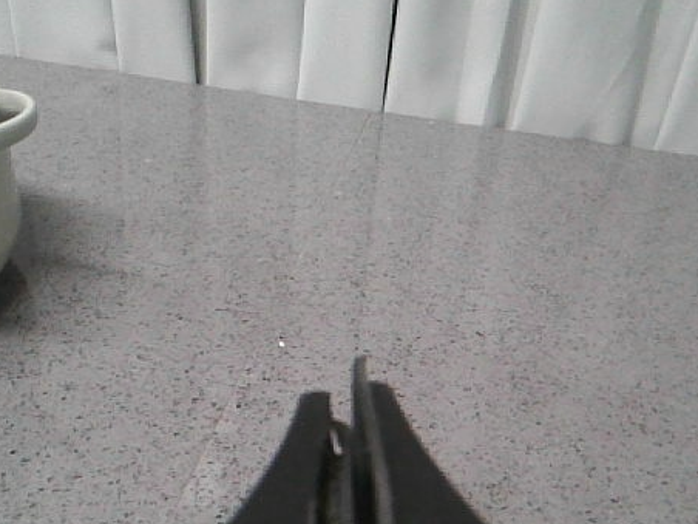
the point at 250,359 distance from lens	0.414 m.
camera depth of the point at 595,147	0.737 m.
the point at 323,88 distance to camera	0.776 m.
the point at 397,164 or the point at 470,473 nearer camera	The point at 470,473.
